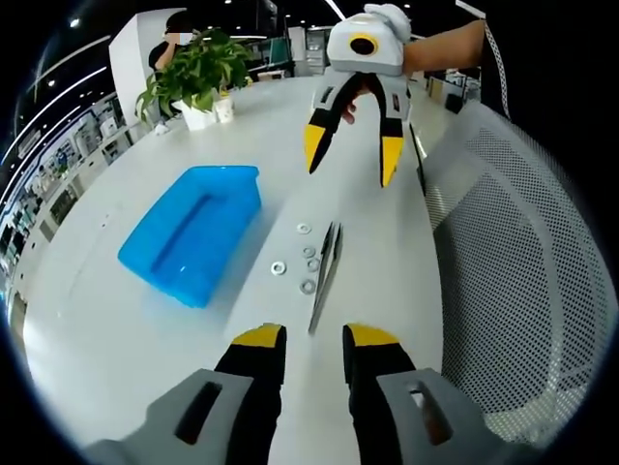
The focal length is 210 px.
From the lens, the spot at pixel (319,107) is about 18 cm away.
Between the spot at pixel (150,210) and the spot at pixel (214,148), the one lying at greater depth is the spot at pixel (214,148).
The straight-line distance between the spot at pixel (344,152) and the spot at pixel (150,210) is 32 cm.
Measured from the camera, the closer of the spot at pixel (344,152) and the spot at pixel (325,289) is the spot at pixel (325,289).
Along the camera's viewing axis, the spot at pixel (167,112) is 47 cm out.
The camera sees the spot at pixel (315,147) at a depth of 18 cm.
